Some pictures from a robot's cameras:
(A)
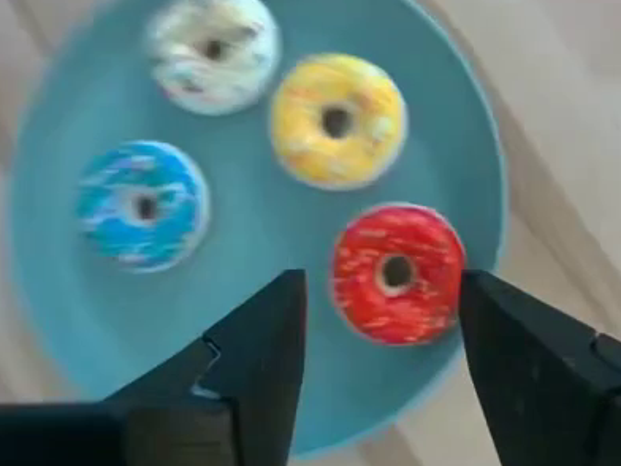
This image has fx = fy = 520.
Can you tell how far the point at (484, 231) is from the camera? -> 17.6 cm
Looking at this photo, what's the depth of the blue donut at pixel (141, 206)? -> 19.6 cm
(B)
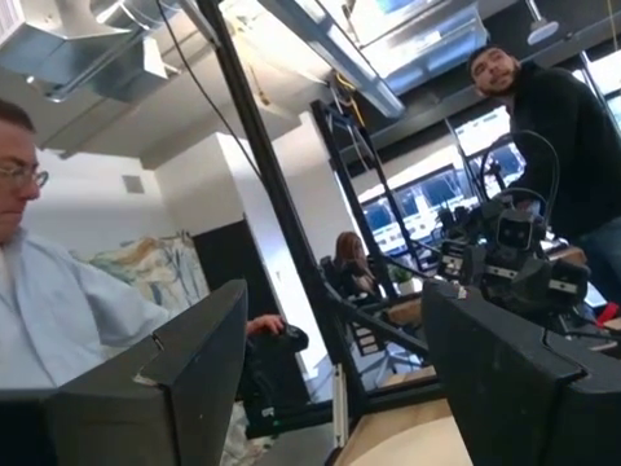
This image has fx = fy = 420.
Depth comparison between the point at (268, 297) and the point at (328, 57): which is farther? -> the point at (268, 297)
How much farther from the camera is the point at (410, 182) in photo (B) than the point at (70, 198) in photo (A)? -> 430.8 cm
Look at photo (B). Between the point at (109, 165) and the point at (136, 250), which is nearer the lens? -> the point at (136, 250)
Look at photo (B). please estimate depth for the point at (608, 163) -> 148.3 cm
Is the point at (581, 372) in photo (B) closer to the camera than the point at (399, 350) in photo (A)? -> yes
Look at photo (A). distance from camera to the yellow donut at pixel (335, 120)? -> 18.4 cm
